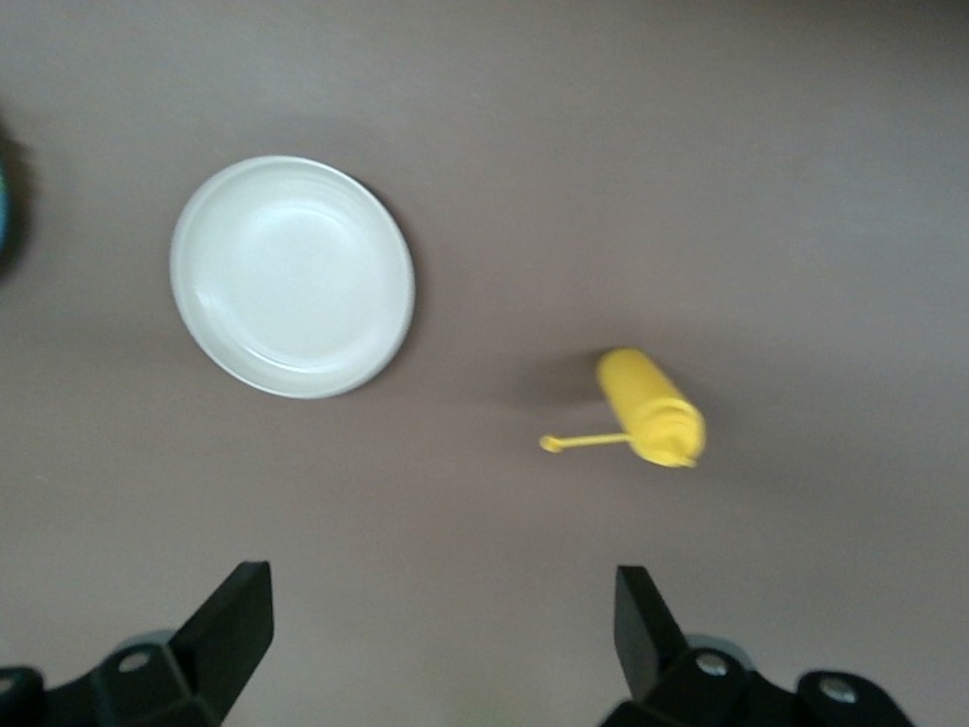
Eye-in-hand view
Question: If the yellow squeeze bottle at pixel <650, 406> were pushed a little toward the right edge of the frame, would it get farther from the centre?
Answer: yes

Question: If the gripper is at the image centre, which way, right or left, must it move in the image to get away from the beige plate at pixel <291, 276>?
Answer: right

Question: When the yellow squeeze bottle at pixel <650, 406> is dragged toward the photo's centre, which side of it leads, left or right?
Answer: left

